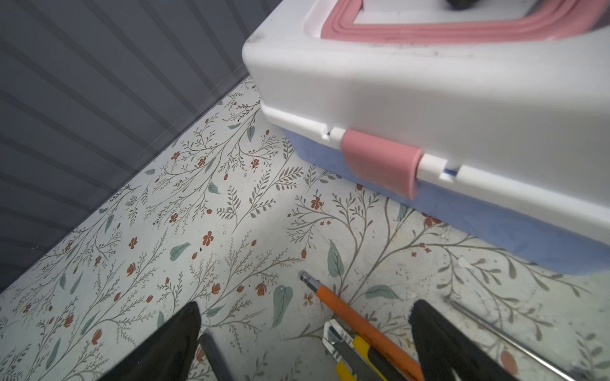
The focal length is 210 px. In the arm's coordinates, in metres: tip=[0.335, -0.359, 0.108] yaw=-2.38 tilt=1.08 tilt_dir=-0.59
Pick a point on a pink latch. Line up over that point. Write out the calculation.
Pink latch: pixel (384, 162)
Spot straight below the gripper: (346, 324)
Error right in the image ≈ 0.048 m
Error up in the image ≈ 0.073 m
Image right, in the arm's axes = (cos(yaw), sin(yaw)) = (cos(-2.38), sin(-2.38)) = (-0.724, -0.690)
Image up, in the arm's axes = (-sin(yaw), cos(yaw)) = (0.690, -0.724)
Move = error right · image right + error up · image up = 0.048 · (-0.724, -0.690) + 0.073 · (0.690, -0.724) = (0.016, -0.086) m
Goal = tip + move = (0.335, -0.359) + (0.016, -0.086) = (0.351, -0.445) m
Distance to move = √(0.016² + (-0.086)²) = 0.087 m
Lined up already (within 0.02 m)? 0.087 ≥ 0.02, so no
